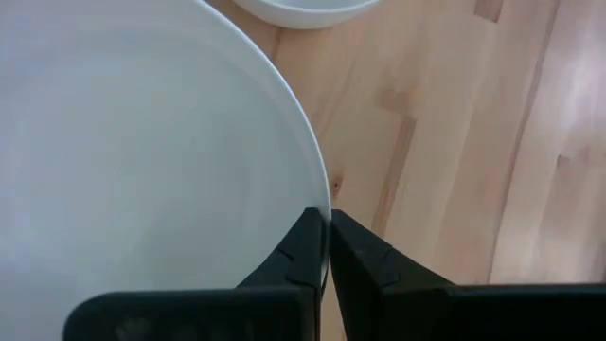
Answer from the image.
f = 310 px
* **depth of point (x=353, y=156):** 23.3cm.
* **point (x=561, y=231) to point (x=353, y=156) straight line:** 19.4cm.
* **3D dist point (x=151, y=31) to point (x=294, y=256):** 10.1cm.
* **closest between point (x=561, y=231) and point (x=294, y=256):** Point (x=294, y=256).
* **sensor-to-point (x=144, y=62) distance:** 12.1cm.
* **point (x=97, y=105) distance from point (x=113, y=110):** 0.6cm.
